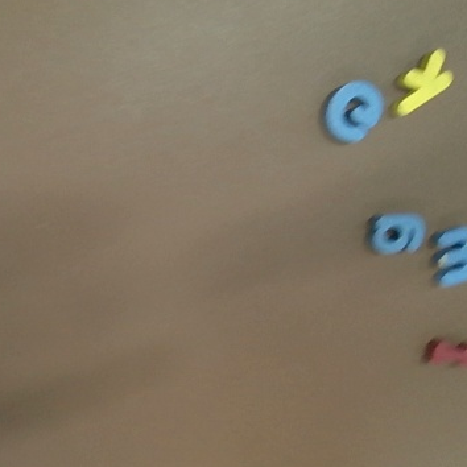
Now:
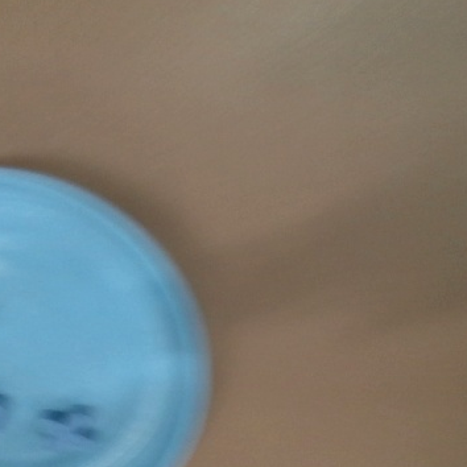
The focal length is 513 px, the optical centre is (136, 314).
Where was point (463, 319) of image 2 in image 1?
[120, 347]
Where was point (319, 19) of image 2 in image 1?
out of view
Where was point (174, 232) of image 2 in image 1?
out of view
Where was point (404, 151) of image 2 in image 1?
[44, 214]
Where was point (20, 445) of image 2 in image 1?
out of view
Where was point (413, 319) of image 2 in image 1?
[78, 348]
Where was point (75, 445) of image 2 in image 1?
out of view
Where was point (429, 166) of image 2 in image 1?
[67, 227]
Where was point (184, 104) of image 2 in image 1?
out of view
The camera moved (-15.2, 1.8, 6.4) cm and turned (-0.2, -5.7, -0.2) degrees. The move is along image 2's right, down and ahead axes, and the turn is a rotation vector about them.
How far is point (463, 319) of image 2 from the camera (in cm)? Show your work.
In image 1: (120, 347)
Lens distortion: small
With the camera's turn undone = (120, 347) rotated by (0.2, 5.7, 0.2) degrees = (171, 345)
Shift in x = 171 - 463 = -292 px
Pixels from centre = 171 - 136 = 35 px
Depth = (focal length × move right - pixels from centre × move ahead) / shift = (513 × (-15.2) - 35 × 6.4) / (-292) = (-7797.6 - 224) / (-292) = -8021.6 / (-292) = 27.5 cm
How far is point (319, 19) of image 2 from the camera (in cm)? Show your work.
In image 1: out of view, so can't triangulate
Depth ≈ 22.3 cm
